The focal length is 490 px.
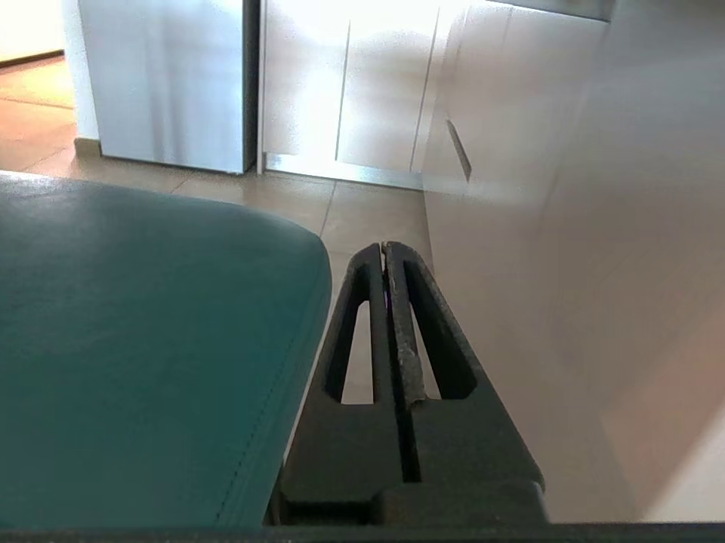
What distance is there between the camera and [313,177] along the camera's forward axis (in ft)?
7.003

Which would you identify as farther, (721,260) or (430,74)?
(430,74)

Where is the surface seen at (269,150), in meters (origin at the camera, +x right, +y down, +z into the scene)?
(-0.408, -0.534, 2.117)

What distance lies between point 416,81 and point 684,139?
5.447 ft

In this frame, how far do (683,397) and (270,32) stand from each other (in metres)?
1.913

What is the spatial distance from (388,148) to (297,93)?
438 mm

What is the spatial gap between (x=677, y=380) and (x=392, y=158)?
1.828 m

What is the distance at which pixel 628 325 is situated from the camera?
41.9 cm

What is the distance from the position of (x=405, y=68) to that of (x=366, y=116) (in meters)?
0.242

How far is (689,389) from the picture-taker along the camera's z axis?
0.332 m

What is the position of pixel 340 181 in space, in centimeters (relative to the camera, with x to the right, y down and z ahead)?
(-9.7, -40.0, 214.3)

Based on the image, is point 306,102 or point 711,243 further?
point 306,102

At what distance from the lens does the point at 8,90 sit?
2568 millimetres

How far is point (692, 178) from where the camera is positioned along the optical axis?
361 mm

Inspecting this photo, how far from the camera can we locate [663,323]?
37.2 centimetres

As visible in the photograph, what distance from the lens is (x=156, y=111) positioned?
1985mm

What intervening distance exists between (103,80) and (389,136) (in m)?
1.189

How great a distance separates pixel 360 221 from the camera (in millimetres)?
1873

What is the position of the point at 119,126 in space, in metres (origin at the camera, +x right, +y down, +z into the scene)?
(-1.036, -0.622, 2.026)

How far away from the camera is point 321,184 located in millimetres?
2087

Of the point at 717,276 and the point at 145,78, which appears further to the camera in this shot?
the point at 145,78
